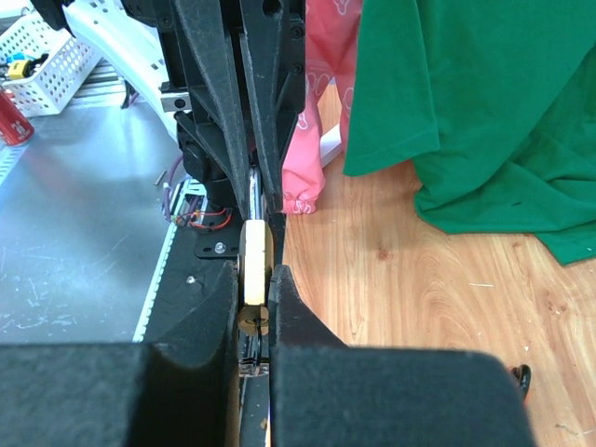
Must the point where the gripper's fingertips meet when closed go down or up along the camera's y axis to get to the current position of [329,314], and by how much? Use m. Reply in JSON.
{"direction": "down", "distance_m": 0.076}

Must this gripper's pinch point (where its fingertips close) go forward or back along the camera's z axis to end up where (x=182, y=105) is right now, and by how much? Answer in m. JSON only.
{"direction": "forward", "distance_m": 0.065}

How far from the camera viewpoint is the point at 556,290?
1.331ft

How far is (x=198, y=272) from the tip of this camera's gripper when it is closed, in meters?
0.342

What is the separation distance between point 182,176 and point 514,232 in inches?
17.19

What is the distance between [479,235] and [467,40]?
20.9 cm

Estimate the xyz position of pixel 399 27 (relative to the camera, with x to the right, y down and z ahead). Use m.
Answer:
(0.075, -0.146, 0.301)

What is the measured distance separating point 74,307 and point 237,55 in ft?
1.387

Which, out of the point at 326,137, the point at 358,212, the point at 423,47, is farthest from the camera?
the point at 326,137

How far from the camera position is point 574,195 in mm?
434

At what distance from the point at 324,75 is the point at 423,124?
0.163m

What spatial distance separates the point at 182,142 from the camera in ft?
1.444

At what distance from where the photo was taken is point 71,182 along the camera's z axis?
0.616m

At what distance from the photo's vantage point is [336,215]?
0.504 metres

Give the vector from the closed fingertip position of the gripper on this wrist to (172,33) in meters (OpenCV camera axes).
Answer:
(-0.048, -0.112, 0.042)

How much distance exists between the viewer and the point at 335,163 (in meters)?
0.559

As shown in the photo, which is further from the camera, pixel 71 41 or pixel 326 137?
pixel 71 41

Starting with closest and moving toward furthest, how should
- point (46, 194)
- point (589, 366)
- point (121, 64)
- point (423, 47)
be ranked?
point (423, 47)
point (589, 366)
point (121, 64)
point (46, 194)

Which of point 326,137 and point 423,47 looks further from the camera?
point 326,137

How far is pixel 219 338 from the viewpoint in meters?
0.078

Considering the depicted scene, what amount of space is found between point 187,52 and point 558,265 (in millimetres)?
415

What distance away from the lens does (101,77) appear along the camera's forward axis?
31.91 inches

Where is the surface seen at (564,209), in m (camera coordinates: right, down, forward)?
(0.279, -0.014, 0.429)

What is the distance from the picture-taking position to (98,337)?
0.437 metres

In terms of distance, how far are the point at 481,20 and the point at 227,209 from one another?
336 millimetres

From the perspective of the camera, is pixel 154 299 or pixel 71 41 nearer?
pixel 154 299

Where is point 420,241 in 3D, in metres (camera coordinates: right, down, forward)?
(0.139, 0.021, 0.462)
